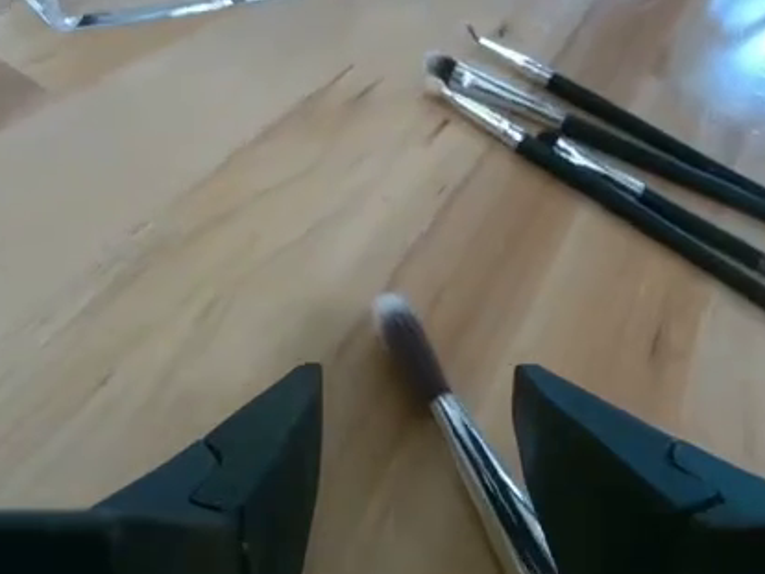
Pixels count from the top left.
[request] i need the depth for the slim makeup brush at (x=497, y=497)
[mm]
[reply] 117
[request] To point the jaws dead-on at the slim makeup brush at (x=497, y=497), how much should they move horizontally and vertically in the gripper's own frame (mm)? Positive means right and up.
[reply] [+15, -23]
